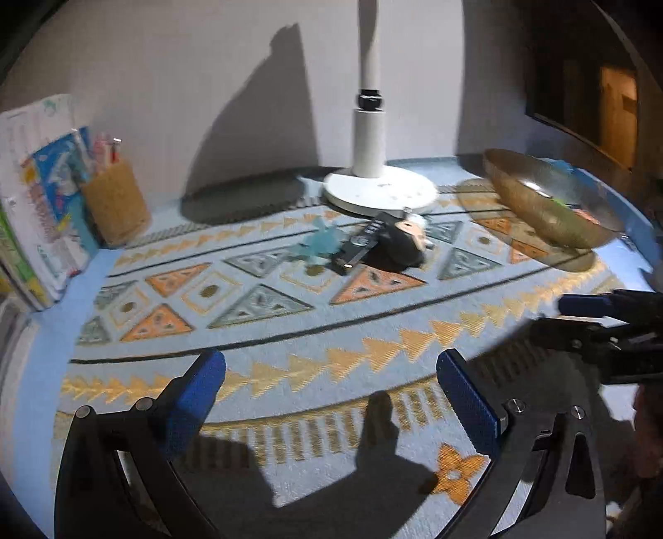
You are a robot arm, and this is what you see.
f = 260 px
In this image, the depth of the point at column 509, row 338 is roughly 16.1 cm.
The point at column 322, row 63 appears at a camera distance of 28.1 cm.
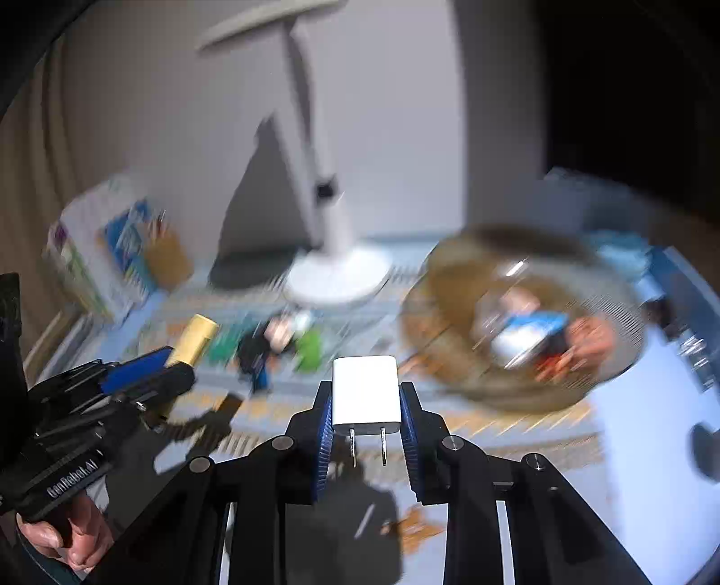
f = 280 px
In this image, the depth of the point at column 382, row 508 is roughly 17.7 cm.
The point at column 469, row 134 appears at a camera distance of 32.6 cm.
